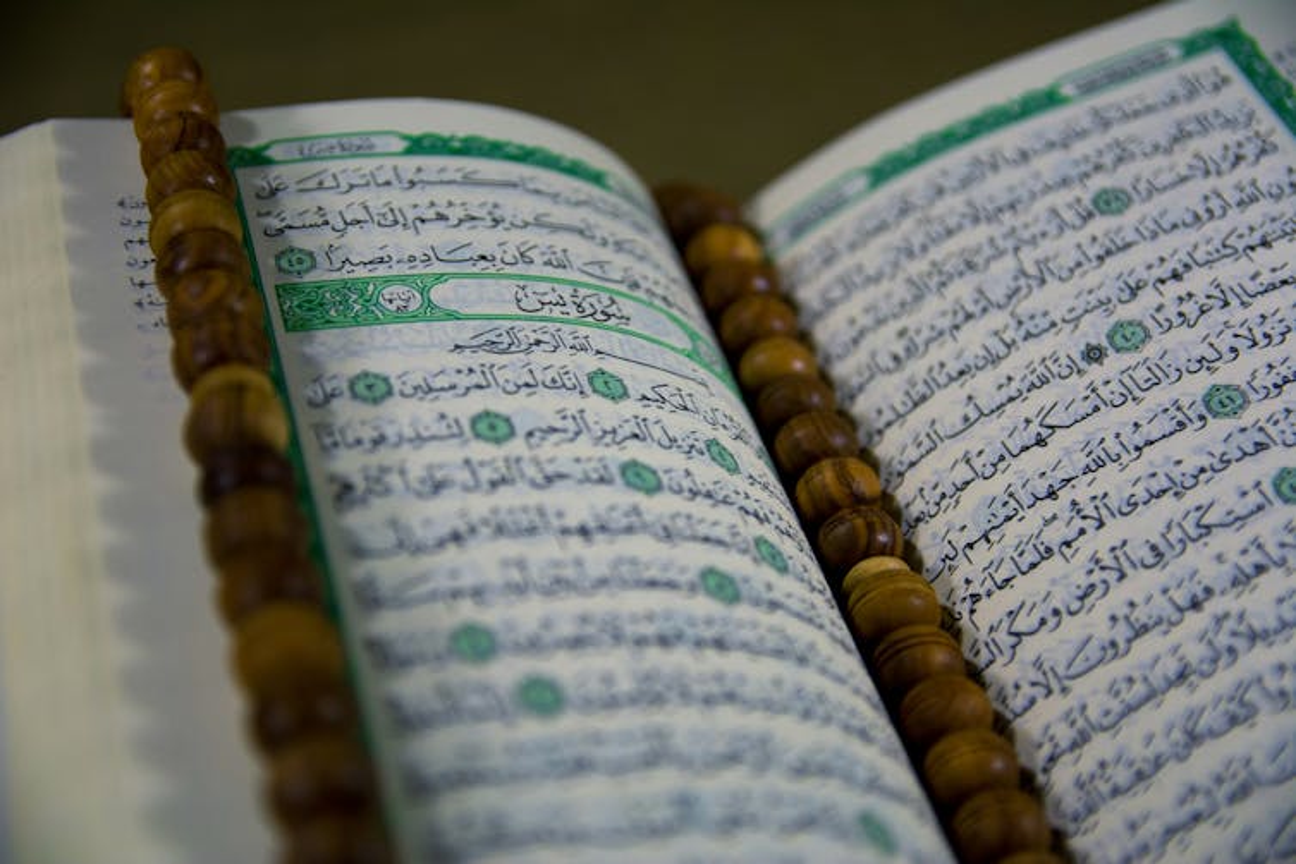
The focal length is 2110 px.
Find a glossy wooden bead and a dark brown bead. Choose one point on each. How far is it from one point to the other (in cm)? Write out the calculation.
Glossy wooden bead: pixel (286, 648), depth ≈ 21.1 cm
Dark brown bead: pixel (318, 777), depth ≈ 20.5 cm
Offset across the image ≈ 1.3 cm
Depth offset = 21.1 - 20.5 = 0.6 cm
Total distance = sqrt(offset across the image^2 + depth offset^2) = sqrt(1.3^2 + 0.6^2) = 1.4 cm
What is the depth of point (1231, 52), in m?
0.299
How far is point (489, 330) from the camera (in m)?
0.257
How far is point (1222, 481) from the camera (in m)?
0.253
